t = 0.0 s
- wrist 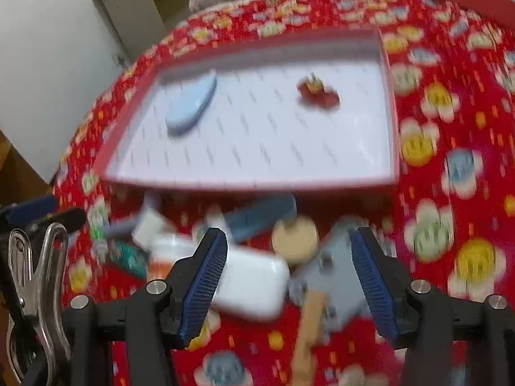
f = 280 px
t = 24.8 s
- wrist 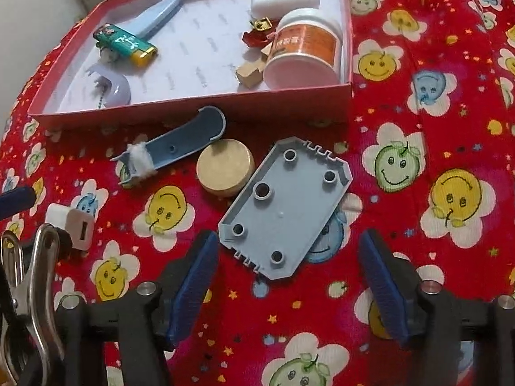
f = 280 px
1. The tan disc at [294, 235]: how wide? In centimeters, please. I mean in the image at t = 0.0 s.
3.2
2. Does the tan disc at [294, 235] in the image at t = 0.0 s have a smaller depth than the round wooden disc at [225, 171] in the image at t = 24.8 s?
Nope.
